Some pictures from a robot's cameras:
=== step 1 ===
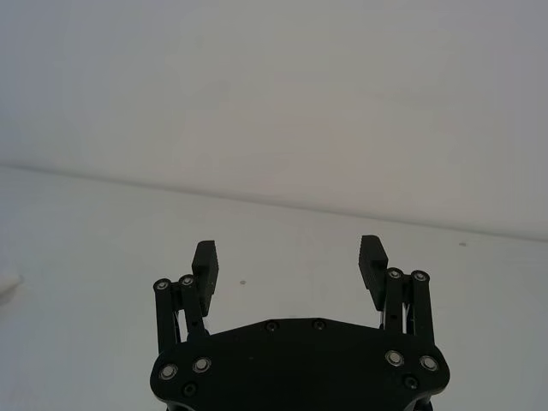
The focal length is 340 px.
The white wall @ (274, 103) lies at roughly 0.389 m from the camera.
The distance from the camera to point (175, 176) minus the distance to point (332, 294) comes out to 0.174 m.
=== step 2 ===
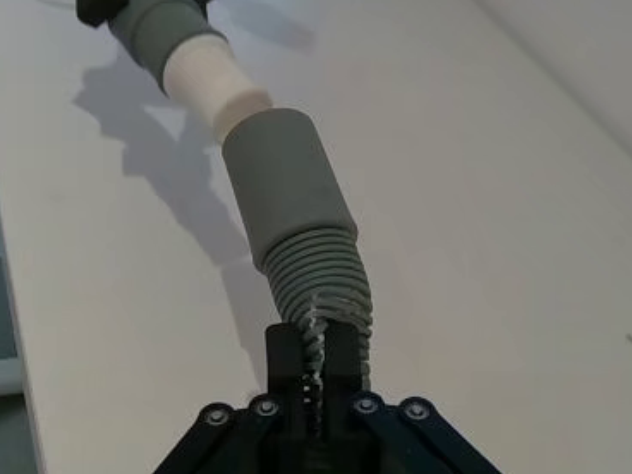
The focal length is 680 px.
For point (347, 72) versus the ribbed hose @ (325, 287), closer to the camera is the ribbed hose @ (325, 287).
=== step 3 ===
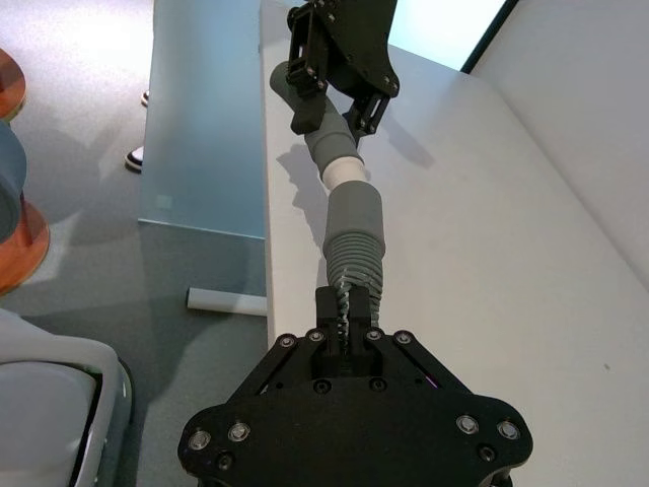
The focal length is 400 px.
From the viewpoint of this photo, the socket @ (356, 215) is 0.200 m away.
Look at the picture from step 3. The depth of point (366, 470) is 0.099 m.
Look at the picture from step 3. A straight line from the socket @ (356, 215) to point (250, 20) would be 1.015 m long.
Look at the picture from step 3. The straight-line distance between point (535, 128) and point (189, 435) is 0.860 m.
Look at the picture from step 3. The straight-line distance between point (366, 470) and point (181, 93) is 1.266 m.
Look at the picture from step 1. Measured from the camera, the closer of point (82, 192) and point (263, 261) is point (263, 261).
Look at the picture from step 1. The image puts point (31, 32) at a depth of 0.440 m.
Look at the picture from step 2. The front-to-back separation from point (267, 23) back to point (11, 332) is 0.836 m.
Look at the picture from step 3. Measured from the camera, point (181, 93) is 1.175 m away.
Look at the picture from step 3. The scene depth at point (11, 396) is 0.649 m.
